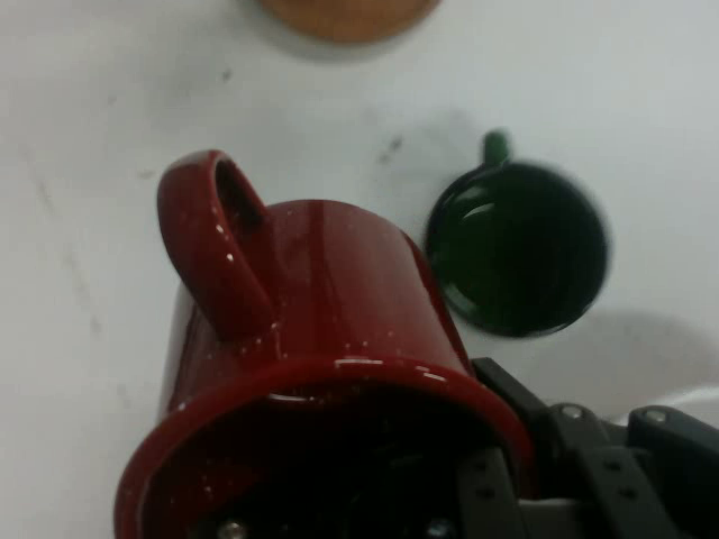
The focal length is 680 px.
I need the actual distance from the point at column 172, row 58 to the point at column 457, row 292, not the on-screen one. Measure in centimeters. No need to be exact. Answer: 24 cm
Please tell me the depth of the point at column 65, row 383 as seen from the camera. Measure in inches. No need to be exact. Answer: 17 in
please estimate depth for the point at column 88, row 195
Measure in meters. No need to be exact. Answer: 0.45 m
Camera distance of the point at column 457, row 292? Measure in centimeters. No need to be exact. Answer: 39 cm
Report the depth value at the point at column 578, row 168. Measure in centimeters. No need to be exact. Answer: 42 cm
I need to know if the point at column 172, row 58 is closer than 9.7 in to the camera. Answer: no
